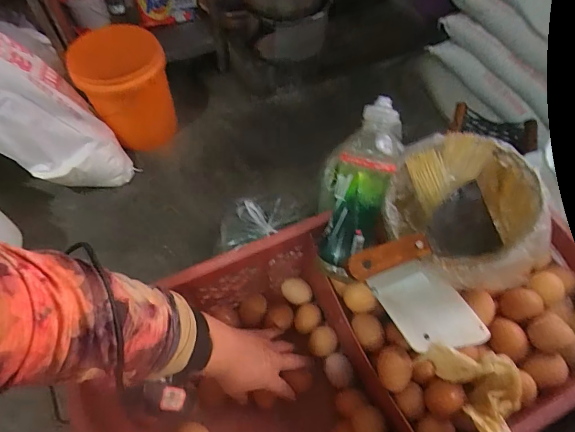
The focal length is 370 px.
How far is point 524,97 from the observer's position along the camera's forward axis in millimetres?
1391

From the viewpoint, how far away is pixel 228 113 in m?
1.66

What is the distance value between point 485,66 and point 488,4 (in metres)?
0.25

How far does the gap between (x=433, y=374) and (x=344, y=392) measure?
140 millimetres

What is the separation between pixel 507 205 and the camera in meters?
0.47

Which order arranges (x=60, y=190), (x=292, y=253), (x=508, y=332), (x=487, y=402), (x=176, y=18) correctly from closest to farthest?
(x=487, y=402), (x=508, y=332), (x=292, y=253), (x=60, y=190), (x=176, y=18)

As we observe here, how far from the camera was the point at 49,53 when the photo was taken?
1.23 metres

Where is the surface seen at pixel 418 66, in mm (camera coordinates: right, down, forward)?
(589, -670, 1678)

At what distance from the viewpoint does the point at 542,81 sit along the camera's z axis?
1301 millimetres

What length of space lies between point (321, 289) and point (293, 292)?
0.148ft

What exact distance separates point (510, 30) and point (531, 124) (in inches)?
13.92

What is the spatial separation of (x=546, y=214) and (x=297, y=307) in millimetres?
361

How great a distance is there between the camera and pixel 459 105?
47.87 inches

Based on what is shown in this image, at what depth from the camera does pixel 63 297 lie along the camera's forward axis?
26.7 cm

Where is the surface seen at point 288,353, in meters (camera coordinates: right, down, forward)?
(0.001, 0.188, 0.513)

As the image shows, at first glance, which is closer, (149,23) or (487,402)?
(487,402)

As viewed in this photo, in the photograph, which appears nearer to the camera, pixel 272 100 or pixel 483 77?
pixel 483 77

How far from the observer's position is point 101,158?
1281 mm

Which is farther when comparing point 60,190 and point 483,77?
point 483,77

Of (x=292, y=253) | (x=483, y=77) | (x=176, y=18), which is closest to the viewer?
(x=292, y=253)

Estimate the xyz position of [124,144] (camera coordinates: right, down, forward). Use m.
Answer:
(-0.634, -0.278, 1.456)

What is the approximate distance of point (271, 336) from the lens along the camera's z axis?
1.716 ft

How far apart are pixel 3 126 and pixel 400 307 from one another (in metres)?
1.16
